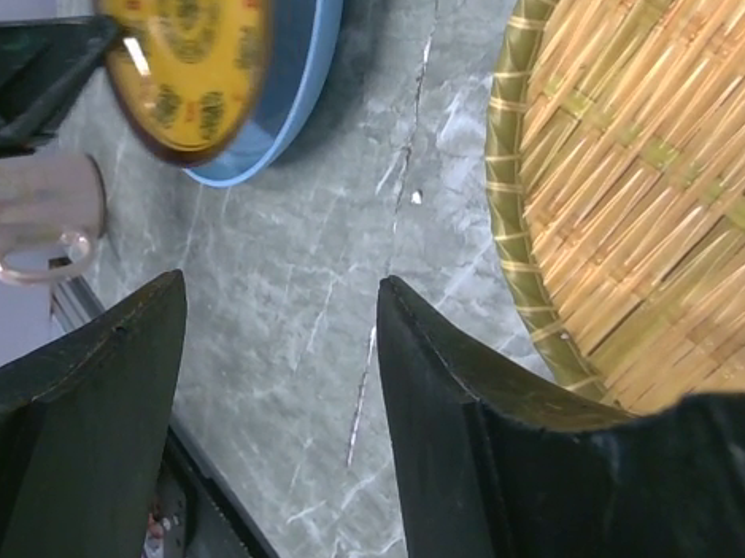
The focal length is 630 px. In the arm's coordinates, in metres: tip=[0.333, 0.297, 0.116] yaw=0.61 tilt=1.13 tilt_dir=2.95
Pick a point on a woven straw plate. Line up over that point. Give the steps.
Woven straw plate: at (669, 137)
Where the gripper would land: (540, 240)
Offset right in the image ~ 0.049 m
Offset up in the image ~ 0.035 m
Image right, in the arm's axes = (cos(yaw), sin(yaw)) = (cos(0.61), sin(0.61)) = (0.820, 0.573)
Image up, in the arm's axes = (-sin(yaw), cos(yaw)) = (-0.573, 0.820)
Move = offset right * image right + offset up * image up = 0.049 * (0.820, 0.573) + 0.035 * (-0.573, 0.820) = (0.020, 0.057) m
Goal = tip + move = (0.333, 0.297) + (0.020, 0.057) = (0.353, 0.354) m
Length of the move = sqrt(0.020**2 + 0.057**2) = 0.060 m
Lined up before the move (within 0.02 m)? 0.060 >= 0.02, so no
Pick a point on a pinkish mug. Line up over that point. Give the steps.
Pinkish mug: at (26, 217)
Where the gripper would land: (540, 240)
Offset right in the image ~ -0.437 m
Offset up in the image ~ -0.048 m (measured in the arm's xy plane; from this camera angle, the point appears above the landing spot)
Image right, in the arm's axes = (cos(yaw), sin(yaw)) = (cos(0.61), sin(0.61)) = (0.820, 0.573)
Image up, in the arm's axes = (-sin(yaw), cos(yaw)) = (-0.573, 0.820)
Move = offset right * image right + offset up * image up = -0.437 * (0.820, 0.573) + (-0.048) * (-0.573, 0.820) = (-0.331, -0.290) m
Goal = tip + move = (0.333, 0.297) + (-0.331, -0.290) = (0.002, 0.007) m
Length of the move = sqrt((-0.331)**2 + (-0.290)**2) = 0.440 m
Lined up before the move (within 0.02 m)? 0.440 >= 0.02, so no
